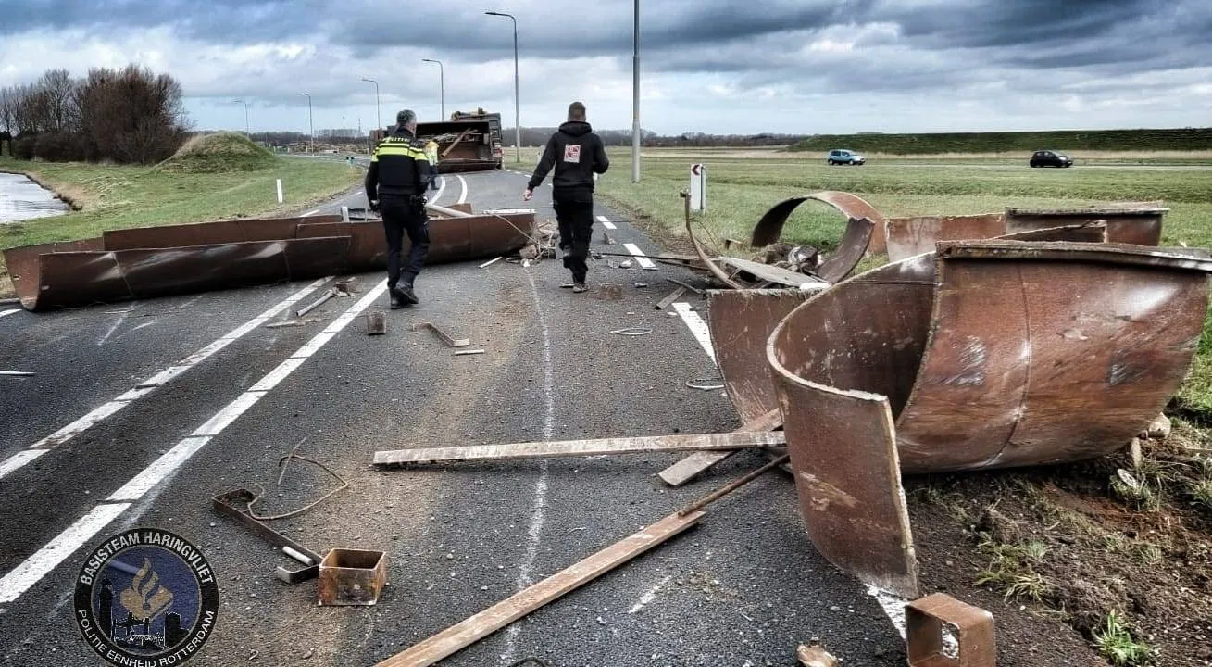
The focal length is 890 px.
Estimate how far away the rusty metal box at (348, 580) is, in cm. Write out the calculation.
Opposite edges: (317, 576), (386, 576)
Real span ~ 24.8 cm
Span in the image = 386 - 317 = 69 px
Depth = focal length * real span / span in the image = 890 * 24.8 / 69 = 319.9 cm
